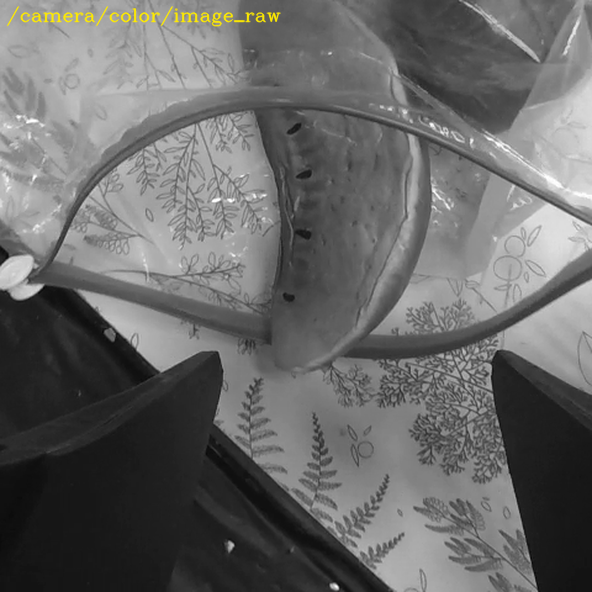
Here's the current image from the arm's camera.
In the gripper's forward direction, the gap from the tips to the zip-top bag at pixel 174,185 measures 87 mm.
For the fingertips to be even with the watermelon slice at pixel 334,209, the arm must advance 63 mm.
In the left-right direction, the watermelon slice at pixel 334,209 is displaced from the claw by 8 mm to the left.
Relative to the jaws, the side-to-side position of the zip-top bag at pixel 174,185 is 77 mm to the left.
